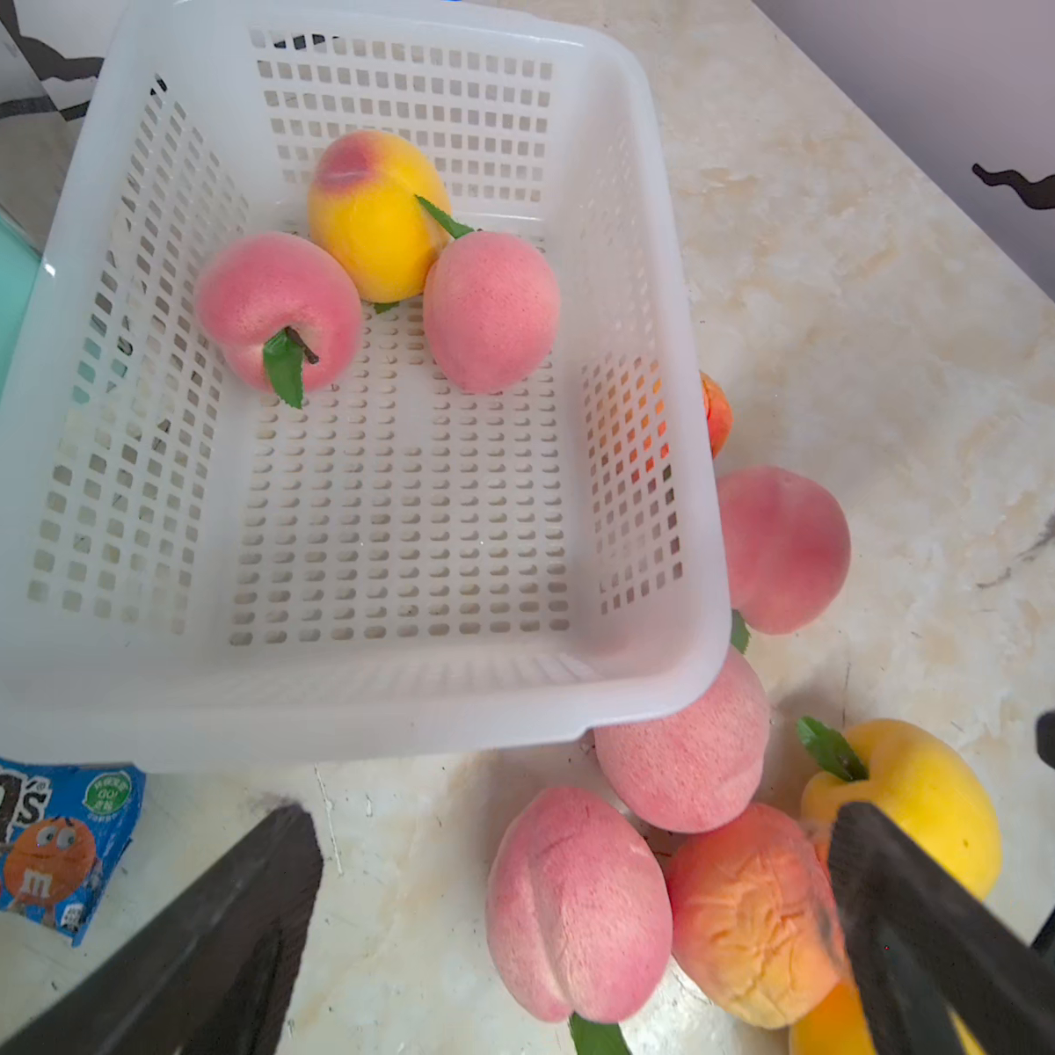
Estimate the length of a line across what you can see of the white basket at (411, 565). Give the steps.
Actual span ≈ 26.5 cm
Opposite edges: (7, 385), (699, 385)
Span in pixels = 699 - 7 = 692 px
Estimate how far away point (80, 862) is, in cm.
23.8
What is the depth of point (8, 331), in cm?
23.0
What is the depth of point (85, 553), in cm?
22.4
